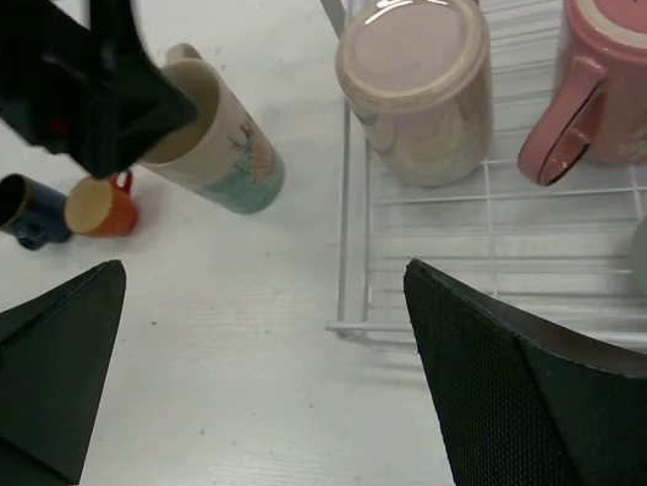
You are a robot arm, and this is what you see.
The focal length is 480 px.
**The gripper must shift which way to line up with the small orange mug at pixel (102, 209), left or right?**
Left.

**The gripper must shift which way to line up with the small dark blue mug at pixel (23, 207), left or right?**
Left.

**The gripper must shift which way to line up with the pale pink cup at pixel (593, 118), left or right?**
Right.

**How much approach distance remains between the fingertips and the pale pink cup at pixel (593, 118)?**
12.2 cm.

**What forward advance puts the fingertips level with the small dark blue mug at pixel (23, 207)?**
22.5 cm.

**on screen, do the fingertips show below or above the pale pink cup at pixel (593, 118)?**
Below.

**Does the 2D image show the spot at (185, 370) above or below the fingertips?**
Below.

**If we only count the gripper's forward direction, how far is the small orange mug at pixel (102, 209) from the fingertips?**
21.5 cm.

